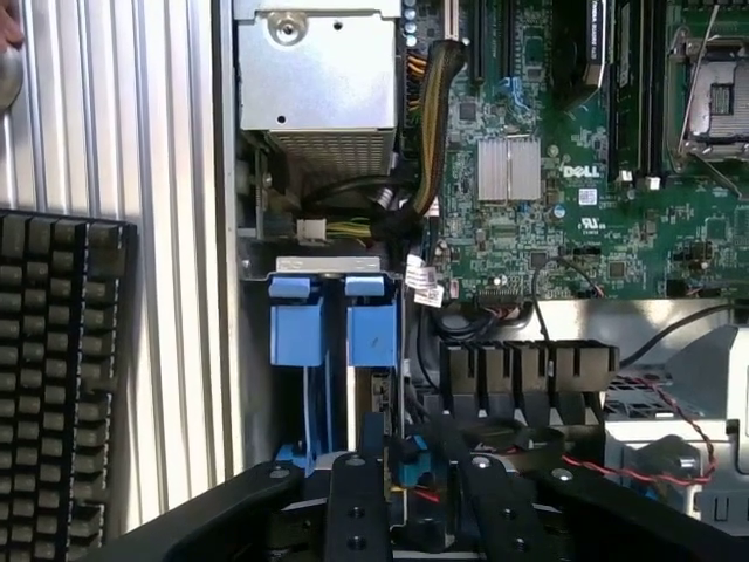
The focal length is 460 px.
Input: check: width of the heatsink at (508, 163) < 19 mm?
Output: No
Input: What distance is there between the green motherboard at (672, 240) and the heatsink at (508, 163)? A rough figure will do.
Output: 136 mm
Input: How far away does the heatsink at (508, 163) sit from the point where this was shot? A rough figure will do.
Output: 324 mm
